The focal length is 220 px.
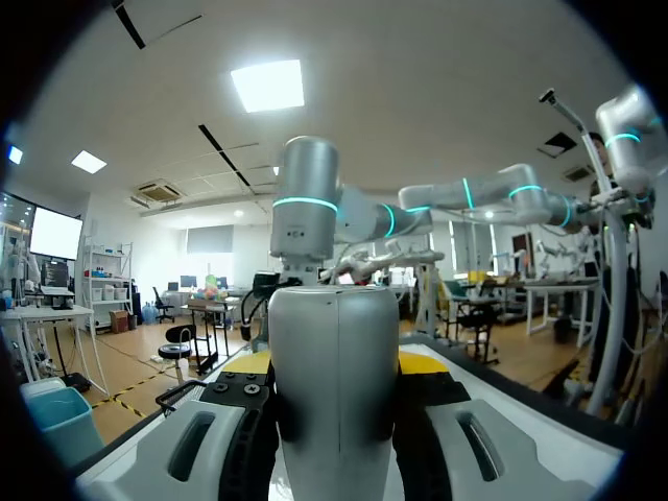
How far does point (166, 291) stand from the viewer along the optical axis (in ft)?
13.785

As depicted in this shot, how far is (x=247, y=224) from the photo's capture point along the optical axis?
4.879 m

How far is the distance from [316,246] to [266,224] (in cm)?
499.0

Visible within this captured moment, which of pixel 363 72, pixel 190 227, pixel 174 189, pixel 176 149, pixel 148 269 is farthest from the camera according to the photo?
pixel 190 227

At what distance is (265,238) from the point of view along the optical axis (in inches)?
190.85

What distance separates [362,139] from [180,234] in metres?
5.284

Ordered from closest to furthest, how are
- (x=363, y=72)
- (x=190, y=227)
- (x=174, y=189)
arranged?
(x=363, y=72)
(x=174, y=189)
(x=190, y=227)

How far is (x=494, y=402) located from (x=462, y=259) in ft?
15.617

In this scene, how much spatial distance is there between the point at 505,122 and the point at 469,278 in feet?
10.175

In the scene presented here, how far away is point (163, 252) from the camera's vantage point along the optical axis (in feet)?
13.897

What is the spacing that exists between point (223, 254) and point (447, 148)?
4.937 m

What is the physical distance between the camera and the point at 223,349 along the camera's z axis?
2.532m

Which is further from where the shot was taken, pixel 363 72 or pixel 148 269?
pixel 148 269

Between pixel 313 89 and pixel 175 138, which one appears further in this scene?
pixel 175 138

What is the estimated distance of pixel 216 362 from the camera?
2.045 meters

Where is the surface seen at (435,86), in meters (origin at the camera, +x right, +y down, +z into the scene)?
(0.879, -1.568, 1.411)

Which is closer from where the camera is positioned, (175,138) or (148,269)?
(175,138)

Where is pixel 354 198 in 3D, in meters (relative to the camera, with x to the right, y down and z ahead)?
(0.028, -0.108, 0.393)

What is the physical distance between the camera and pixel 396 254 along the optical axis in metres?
1.590

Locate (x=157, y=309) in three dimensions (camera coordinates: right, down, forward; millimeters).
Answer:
(-4111, 1158, 3642)

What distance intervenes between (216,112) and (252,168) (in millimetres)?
1334

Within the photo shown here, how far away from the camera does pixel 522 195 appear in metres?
0.462

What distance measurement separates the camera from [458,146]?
93.18 inches
